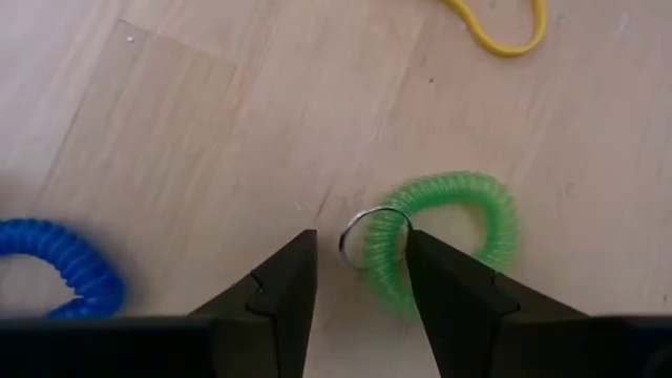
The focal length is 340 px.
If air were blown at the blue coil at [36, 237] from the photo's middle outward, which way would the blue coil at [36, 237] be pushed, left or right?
left
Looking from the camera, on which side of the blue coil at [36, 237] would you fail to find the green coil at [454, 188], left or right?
left
